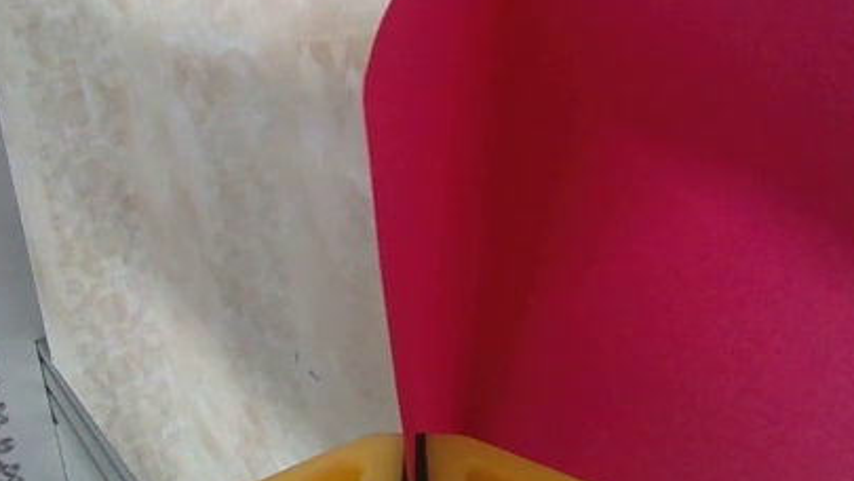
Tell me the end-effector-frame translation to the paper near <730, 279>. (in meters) Right 0.045 meters, then up 0.005 meters, then forward 0.032 meters.
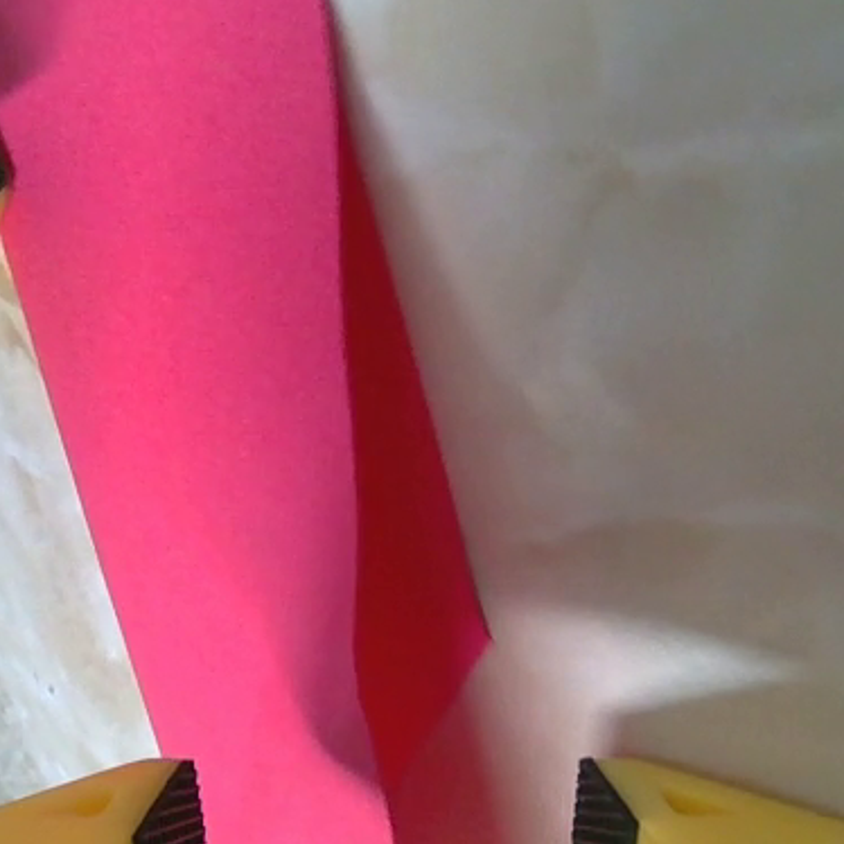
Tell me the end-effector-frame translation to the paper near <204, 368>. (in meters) Left 0.025 meters, then up 0.031 meters, then forward 0.047 meters.
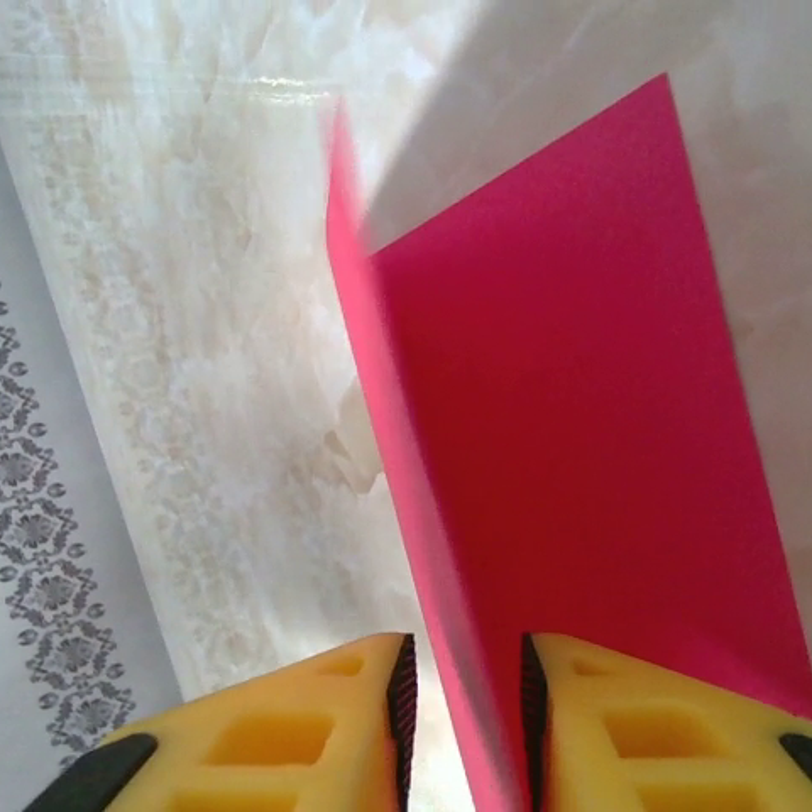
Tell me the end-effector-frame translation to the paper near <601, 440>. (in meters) Right 0.021 meters, then up 0.022 meters, then forward 0.025 meters.
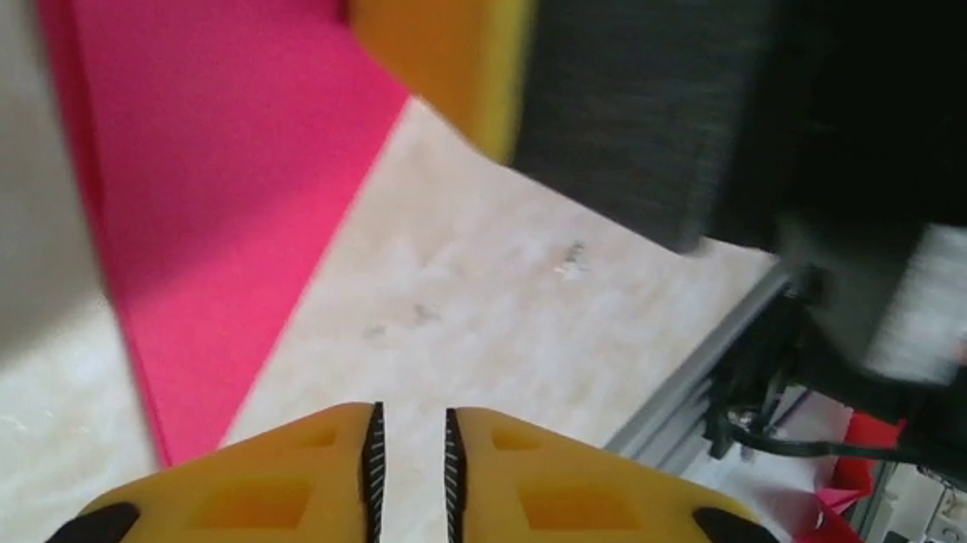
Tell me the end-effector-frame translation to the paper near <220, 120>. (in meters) Left 0.033 meters, then up 0.034 meters, then forward 0.035 meters.
